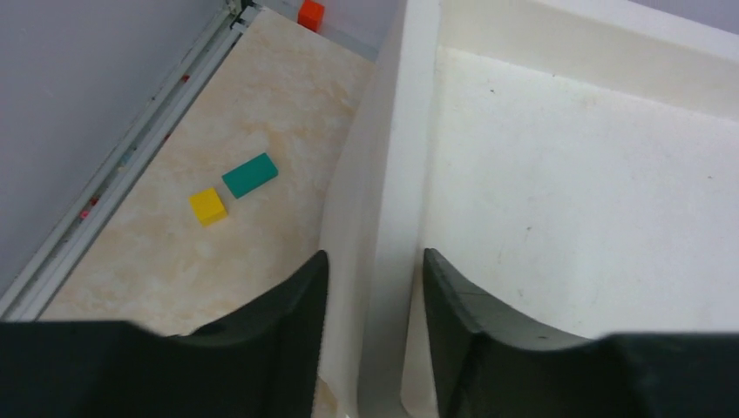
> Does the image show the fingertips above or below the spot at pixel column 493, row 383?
Above.
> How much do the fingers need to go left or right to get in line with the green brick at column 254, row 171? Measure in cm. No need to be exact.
Left: 12 cm.
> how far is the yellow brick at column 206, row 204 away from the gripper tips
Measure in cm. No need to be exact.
25 cm.
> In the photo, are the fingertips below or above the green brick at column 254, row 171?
Below.
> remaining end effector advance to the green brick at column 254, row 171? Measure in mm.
193 mm.
